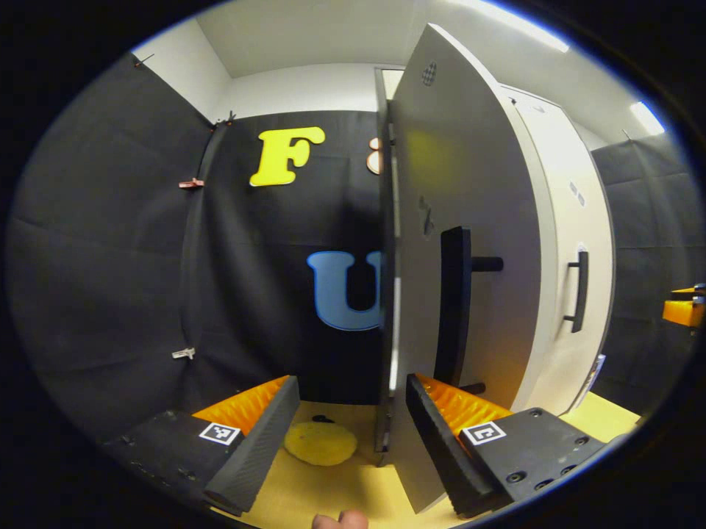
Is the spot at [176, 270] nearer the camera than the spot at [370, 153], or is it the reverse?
spot at [176, 270]
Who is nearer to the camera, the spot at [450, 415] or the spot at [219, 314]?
spot at [450, 415]
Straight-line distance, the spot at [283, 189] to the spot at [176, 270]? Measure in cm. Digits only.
55.9
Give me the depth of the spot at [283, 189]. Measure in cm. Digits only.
86.0
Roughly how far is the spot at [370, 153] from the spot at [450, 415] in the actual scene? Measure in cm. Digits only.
103.5
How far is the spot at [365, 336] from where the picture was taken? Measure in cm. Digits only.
84.4
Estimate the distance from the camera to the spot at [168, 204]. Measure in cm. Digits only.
66.7
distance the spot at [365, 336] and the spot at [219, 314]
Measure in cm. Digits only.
56.9
